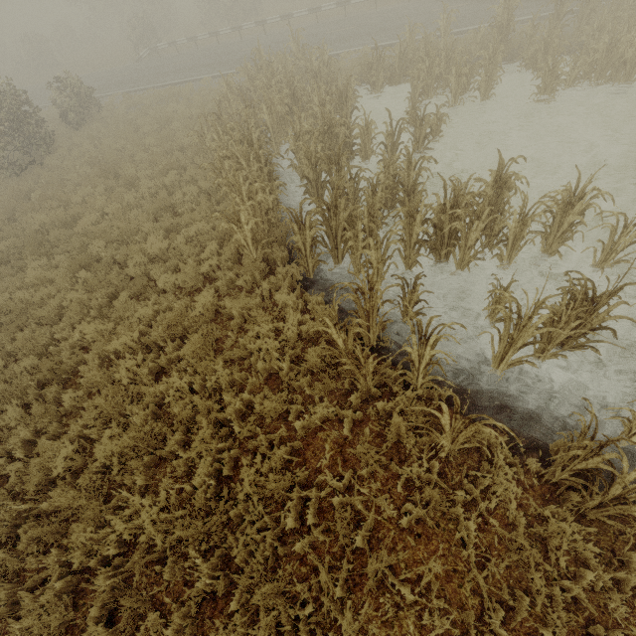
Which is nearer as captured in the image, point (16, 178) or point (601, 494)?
point (601, 494)

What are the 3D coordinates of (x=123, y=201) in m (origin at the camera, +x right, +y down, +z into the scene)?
(-6.57, -3.95, 10.76)

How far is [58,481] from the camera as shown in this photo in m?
5.03

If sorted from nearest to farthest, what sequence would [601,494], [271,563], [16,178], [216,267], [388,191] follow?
[601,494] → [271,563] → [388,191] → [216,267] → [16,178]

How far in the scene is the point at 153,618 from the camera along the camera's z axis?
3.79m

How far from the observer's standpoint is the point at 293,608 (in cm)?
379

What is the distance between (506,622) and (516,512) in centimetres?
107

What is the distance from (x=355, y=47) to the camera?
16.0 metres

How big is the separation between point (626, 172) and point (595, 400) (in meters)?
6.89

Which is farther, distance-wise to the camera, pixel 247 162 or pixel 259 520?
pixel 247 162

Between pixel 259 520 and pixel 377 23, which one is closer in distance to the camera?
pixel 259 520

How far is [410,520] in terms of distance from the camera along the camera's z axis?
405 cm

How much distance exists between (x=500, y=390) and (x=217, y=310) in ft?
18.7

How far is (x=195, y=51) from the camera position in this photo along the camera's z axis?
2425 cm

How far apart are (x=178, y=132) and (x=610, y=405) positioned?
16.0 meters

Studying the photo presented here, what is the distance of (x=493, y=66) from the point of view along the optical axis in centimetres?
1056

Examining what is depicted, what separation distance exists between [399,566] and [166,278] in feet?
23.2

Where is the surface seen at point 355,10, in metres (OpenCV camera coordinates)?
(2.58, -21.28, 22.00)

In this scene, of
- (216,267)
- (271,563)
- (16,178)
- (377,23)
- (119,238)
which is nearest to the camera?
(271,563)

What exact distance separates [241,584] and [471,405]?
12.7 feet

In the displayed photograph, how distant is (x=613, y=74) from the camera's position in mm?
9344

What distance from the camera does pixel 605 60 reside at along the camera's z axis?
368 inches
